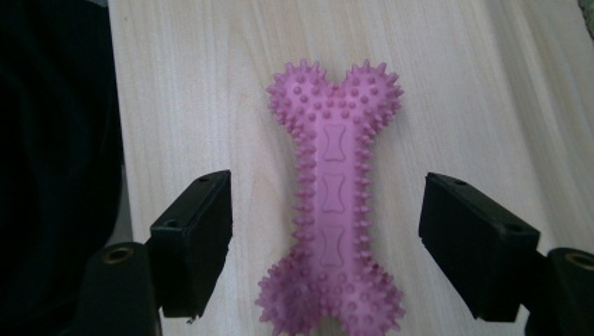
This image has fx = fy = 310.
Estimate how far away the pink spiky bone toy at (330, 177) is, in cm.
12.6
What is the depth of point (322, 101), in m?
0.127
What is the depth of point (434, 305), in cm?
14.0
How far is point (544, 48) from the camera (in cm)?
15.1
